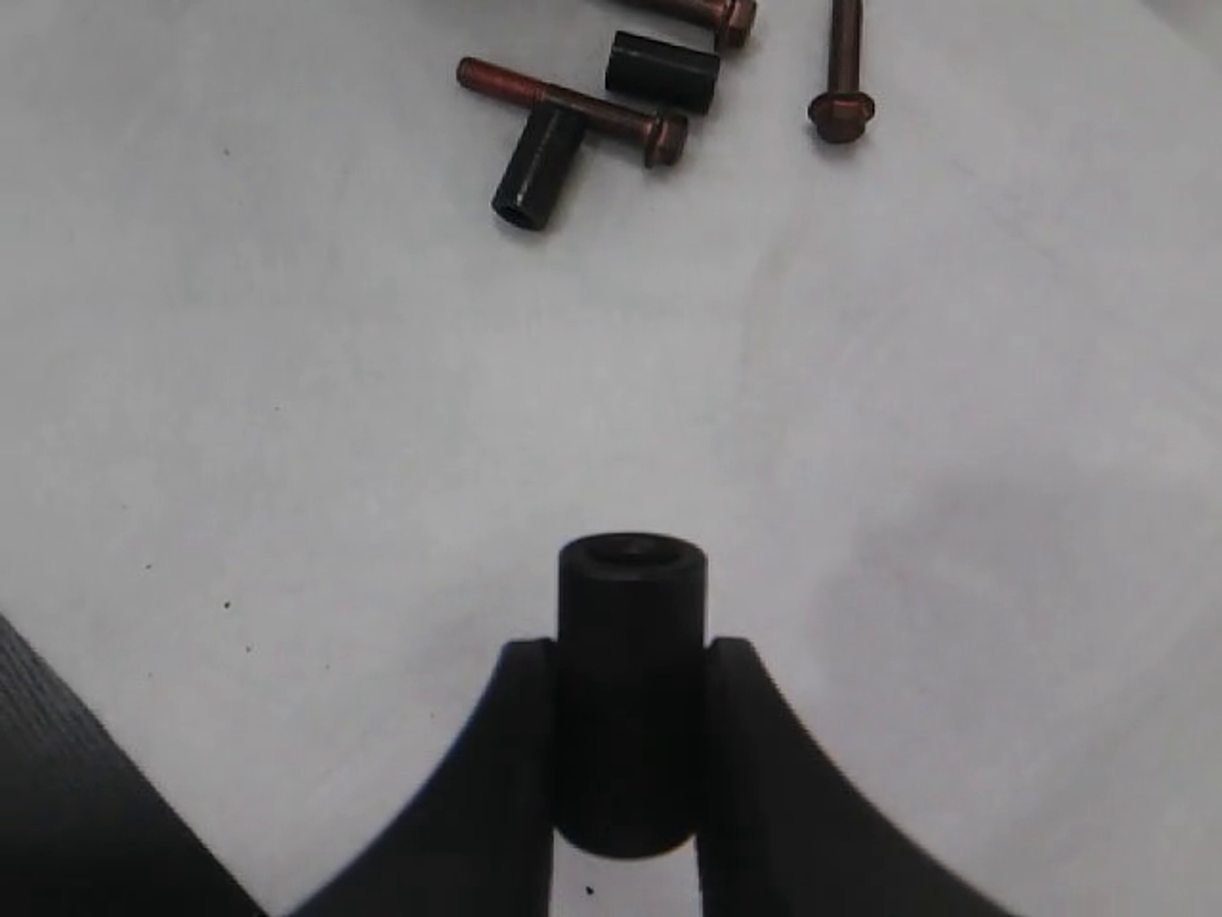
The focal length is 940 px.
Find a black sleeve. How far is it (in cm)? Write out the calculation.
Position in the image: (631, 612)
Edge pixels: (623, 858), (632, 534)
Size in the image = √((632 - 623)² + (858 - 534)²) = 324 px
Actual size ≈ 3.7 cm
Distance = focal length · actual size / size in the image = 940 · 3.7 / 324 = 10.7 cm
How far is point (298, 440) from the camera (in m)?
0.278
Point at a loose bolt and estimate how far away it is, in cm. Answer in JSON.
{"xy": [571, 106], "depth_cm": 28.5}
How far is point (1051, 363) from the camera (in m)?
0.293
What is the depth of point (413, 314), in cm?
28.4
